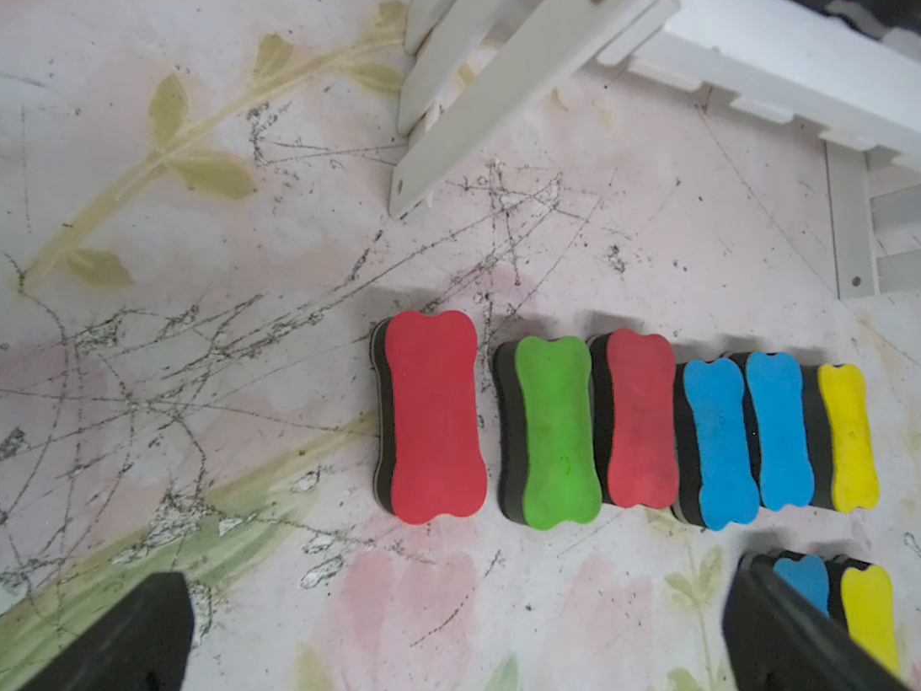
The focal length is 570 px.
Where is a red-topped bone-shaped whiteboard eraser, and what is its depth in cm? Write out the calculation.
Position in the image: (427, 349)
Edge pixels: (382, 419), (477, 416)
Apparent size = √((477 - 382)² + (419 - 416)²) = 95 px
True size ≈ 3.6 cm
Depth = focal length × true size / apparent size = 570 × 3.6 / 95 = 21.6 cm
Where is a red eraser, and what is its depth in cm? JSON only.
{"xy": [634, 440], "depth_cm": 24.6}
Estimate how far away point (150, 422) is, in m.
0.191
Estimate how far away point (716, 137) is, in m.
0.327
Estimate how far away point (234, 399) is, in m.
0.202
